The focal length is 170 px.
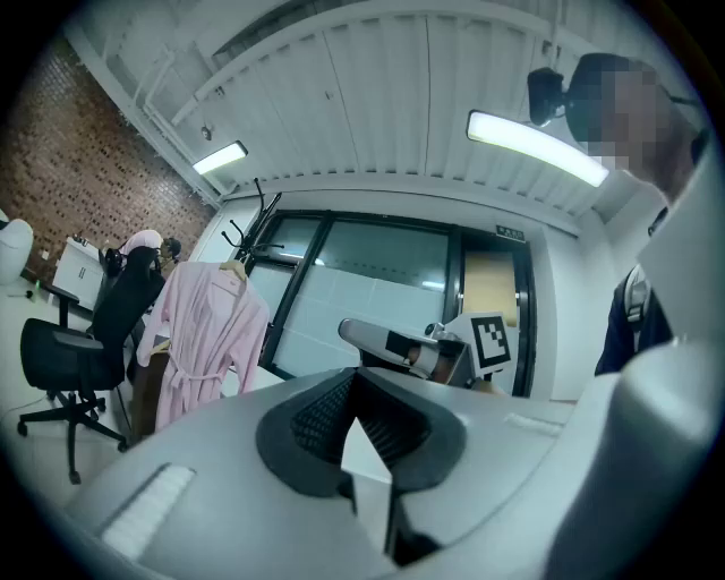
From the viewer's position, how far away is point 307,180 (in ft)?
6.609

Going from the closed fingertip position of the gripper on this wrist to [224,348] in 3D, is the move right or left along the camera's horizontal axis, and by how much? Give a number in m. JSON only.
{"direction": "left", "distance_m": 0.555}

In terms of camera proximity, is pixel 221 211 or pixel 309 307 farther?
pixel 221 211

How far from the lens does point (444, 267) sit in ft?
5.762

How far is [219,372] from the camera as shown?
1.843 feet

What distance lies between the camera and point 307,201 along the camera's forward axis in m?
2.187

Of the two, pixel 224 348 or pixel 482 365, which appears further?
pixel 224 348

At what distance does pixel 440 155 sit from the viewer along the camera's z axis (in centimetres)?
133.9

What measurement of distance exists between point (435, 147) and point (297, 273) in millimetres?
1973

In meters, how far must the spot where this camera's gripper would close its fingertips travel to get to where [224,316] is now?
0.726

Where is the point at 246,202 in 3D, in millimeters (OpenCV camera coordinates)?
(-1877, -1440, 2397)

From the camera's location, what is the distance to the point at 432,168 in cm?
150.1

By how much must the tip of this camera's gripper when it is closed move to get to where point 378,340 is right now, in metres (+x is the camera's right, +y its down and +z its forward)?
(0.013, 0.001, 0.059)

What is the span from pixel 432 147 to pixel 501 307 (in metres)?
1.726

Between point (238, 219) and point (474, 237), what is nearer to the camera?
point (474, 237)

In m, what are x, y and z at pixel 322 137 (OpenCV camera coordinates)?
(-0.383, -1.608, 1.459)

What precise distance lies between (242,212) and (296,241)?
42.79 inches

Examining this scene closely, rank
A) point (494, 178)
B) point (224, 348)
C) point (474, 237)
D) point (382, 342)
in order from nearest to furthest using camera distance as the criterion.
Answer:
point (382, 342)
point (224, 348)
point (494, 178)
point (474, 237)

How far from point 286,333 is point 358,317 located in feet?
2.727

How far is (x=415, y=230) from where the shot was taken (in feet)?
6.567

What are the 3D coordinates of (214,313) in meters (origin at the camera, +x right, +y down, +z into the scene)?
(-0.562, 0.101, 0.551)

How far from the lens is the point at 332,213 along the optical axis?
223.1 cm

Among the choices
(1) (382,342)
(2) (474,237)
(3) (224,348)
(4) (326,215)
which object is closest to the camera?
(1) (382,342)

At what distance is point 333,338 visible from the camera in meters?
1.652

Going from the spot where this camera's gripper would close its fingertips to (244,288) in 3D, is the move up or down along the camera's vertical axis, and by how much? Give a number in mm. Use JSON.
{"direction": "up", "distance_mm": 51}

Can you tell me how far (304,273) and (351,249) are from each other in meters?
0.644

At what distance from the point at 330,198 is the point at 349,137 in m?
0.796
